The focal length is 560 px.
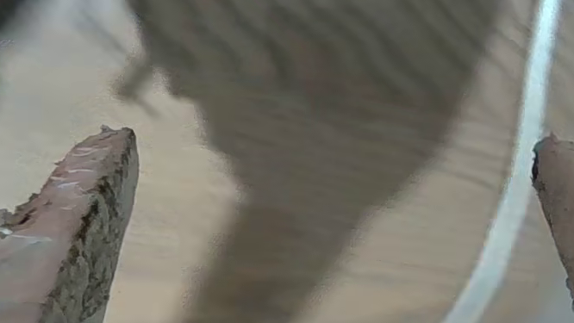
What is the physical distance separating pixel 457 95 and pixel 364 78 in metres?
0.063

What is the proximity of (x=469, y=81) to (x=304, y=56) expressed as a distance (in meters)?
0.104

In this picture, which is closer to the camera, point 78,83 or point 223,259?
point 78,83

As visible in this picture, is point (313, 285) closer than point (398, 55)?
No

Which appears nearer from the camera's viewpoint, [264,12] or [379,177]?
[264,12]

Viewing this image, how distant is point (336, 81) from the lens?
29.4cm

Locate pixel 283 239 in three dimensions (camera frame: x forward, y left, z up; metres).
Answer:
(0.348, 0.003, -0.049)

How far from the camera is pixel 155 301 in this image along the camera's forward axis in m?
0.348

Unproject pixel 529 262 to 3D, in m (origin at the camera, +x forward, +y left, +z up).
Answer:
(0.440, -0.195, -0.082)

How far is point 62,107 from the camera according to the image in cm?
26.1

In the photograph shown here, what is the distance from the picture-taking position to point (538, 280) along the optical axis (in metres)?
0.440

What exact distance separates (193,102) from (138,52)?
0.037m

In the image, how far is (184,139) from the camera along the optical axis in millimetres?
289

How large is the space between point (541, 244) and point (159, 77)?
0.325 m

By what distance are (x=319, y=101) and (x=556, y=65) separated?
148 mm

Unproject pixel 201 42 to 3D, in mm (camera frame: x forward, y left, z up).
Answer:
(263, 40, 55)

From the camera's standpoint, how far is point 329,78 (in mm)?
293

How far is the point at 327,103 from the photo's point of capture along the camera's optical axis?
30.0 centimetres

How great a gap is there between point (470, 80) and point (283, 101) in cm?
11.1

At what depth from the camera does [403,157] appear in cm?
33.8

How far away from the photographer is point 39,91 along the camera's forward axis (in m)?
0.254
